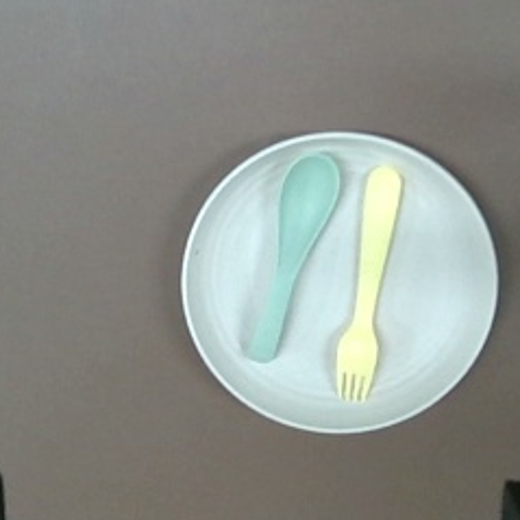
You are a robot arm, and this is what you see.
Would you mind estimating how wide the plate is, in inches? Leave out the unit.
Answer: 8.0
From where this photo was taken, how far away is the plate, in inches? Leave out the unit.
Answer: 21.7
